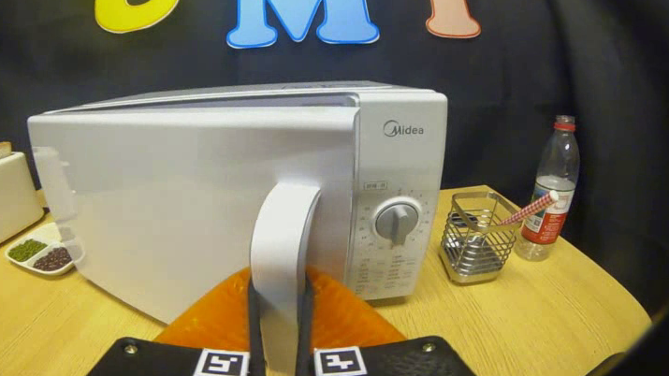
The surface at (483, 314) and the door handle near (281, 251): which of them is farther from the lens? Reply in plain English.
Looking at the surface at (483, 314) and the door handle near (281, 251), the one further back is the surface at (483, 314).
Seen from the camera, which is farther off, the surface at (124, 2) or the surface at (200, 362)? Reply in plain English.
Of the two, the surface at (124, 2) and the surface at (200, 362), the farther is the surface at (124, 2).
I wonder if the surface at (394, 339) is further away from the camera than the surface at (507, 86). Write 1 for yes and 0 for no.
0
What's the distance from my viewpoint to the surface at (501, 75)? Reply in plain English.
The image puts the surface at (501, 75) at a depth of 641 mm.
